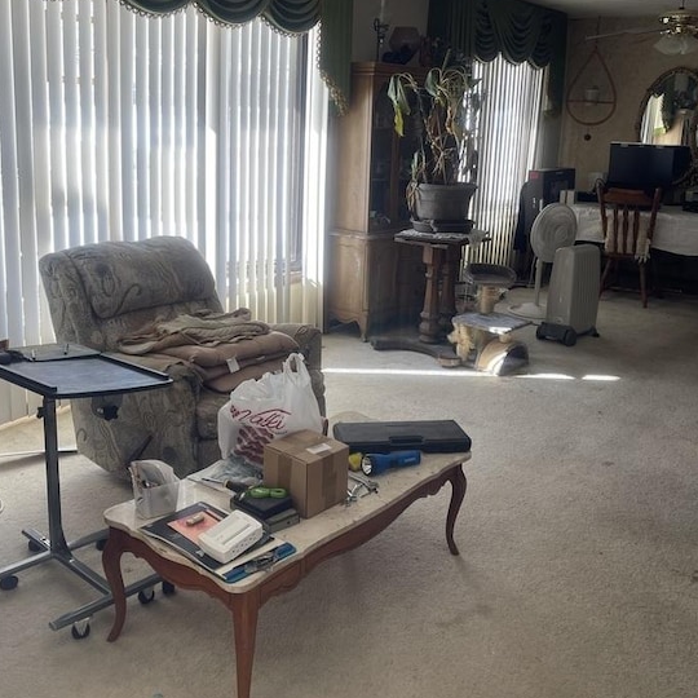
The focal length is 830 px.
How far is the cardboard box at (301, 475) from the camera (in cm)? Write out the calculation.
Edges: (305, 431), (305, 518)
Actual size ≈ 22.6 cm
Size in the image = 518 - 431 = 87 px
Distance from the camera = focal length · actual size / size in the image = 830 · 22.6 / 87 = 215.6 cm
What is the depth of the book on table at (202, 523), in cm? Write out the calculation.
Edges: (142, 529), (273, 539)
Actual size ≈ 31.8 cm
Size in the image = √((273 - 142)² + (539 - 529)²) = 131 px
Distance from the camera = focal length · actual size / size in the image = 830 · 31.8 / 131 = 201.5 cm
